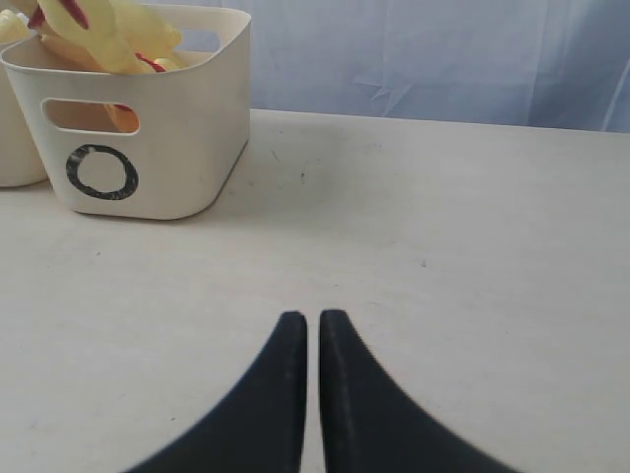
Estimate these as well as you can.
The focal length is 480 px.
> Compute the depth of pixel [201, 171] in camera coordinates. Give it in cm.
44.3 centimeters.
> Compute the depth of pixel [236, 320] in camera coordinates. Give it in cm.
35.5 centimeters.
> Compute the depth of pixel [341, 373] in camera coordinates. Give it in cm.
8.6 centimeters.
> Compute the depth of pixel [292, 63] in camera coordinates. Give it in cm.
79.0 centimeters.
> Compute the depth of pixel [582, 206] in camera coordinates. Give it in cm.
49.7 centimeters.
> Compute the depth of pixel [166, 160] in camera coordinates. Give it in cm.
41.5 centimeters.
